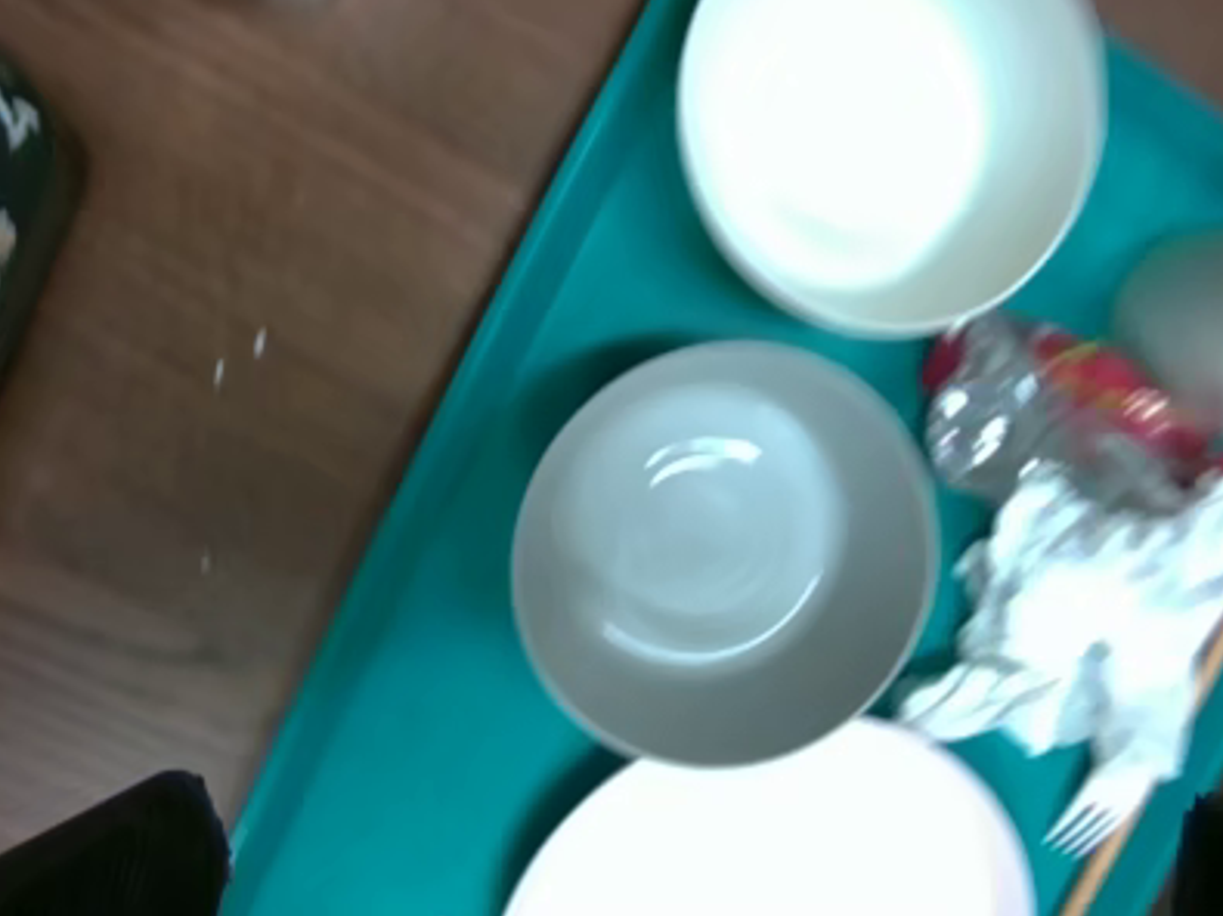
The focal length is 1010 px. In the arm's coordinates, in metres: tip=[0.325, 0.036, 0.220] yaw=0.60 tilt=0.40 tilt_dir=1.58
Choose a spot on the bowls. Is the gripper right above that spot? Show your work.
Bowls: pixel (726, 546)
Going straight down, the gripper lands at: (542, 507)
Error right in the picture ≈ 0.060 m
Error up in the picture ≈ -0.018 m
Picture right, in the arm's axes = (cos(yaw), sin(yaw)) = (cos(0.60), sin(0.60)) = (0.825, 0.565)
Picture up, in the arm's axes = (-sin(yaw), cos(yaw)) = (-0.565, 0.825)
Move = error right * picture right + error up * picture up = 0.060 * (0.825, 0.565) + (-0.018) * (-0.565, 0.825) = (0.060, 0.019) m
Goal = tip + move = (0.325, 0.036) + (0.060, 0.019) = (0.385, 0.055) m
Length of the move = sqrt(0.060^2 + 0.019^2) = 0.063 m
Lined up (within 0.02 m)? 0.063 >= 0.02, so no
